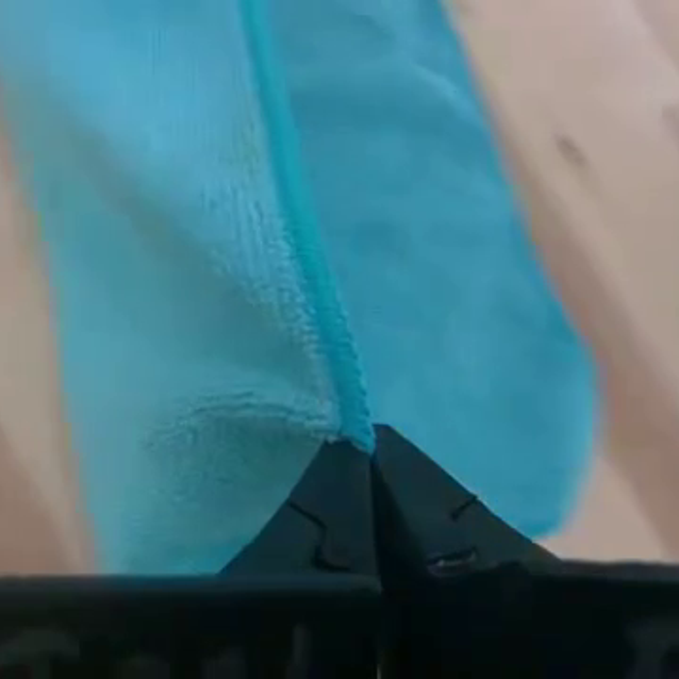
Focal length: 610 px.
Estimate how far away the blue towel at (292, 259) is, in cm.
22.1
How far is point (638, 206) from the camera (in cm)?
24.6
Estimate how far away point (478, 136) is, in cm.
23.7
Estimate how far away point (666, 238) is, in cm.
24.4
